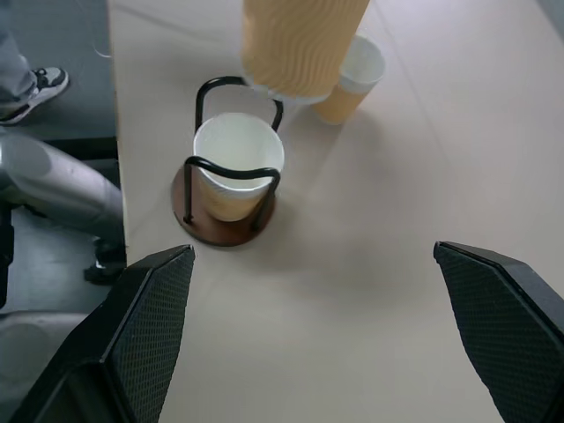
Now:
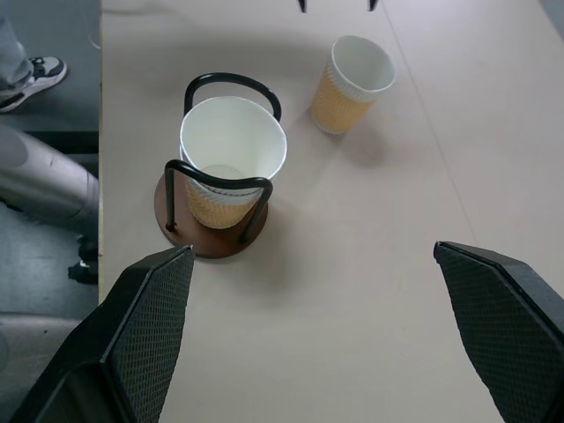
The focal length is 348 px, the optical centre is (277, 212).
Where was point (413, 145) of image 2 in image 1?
[409, 132]
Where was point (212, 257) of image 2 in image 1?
[225, 245]
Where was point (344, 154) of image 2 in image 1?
[343, 144]
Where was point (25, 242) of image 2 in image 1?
[40, 248]
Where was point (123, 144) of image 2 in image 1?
[139, 146]
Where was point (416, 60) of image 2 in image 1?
[407, 50]
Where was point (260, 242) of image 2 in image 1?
[270, 230]
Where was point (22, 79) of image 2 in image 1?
[27, 91]
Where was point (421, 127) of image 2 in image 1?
[415, 114]
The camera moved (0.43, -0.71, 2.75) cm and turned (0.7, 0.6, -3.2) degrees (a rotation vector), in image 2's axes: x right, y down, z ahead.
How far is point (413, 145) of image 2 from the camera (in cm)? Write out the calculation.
Same point in image 1: (409, 132)
Lens distortion: small
With the camera's turn undone = (409, 132) rotated by (-0.7, -0.6, 3.2) degrees = (409, 144)
Parallax in x = 409 − 413 = -4 px, too small to triangulate
Depth ≈ 43.4 cm
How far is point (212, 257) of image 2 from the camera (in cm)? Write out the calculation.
Same point in image 1: (225, 245)
Lens distortion: small
With the camera's turn undone = (225, 245) rotated by (-0.7, -0.6, 3.2) degrees = (219, 246)
Parallax in y = 246 − 257 = -11 px
Pixels from centre = 246 − 212 = 34 px
Depth = (focal length × move down − pixels from centre × move ahead) ÷ parallax = (348 × (-0.71) − 34 × 2.75) ÷ (-11) = (-247.08 − 93.5) ÷ (-11) = -340.58 ÷ (-11) = 31.0 cm
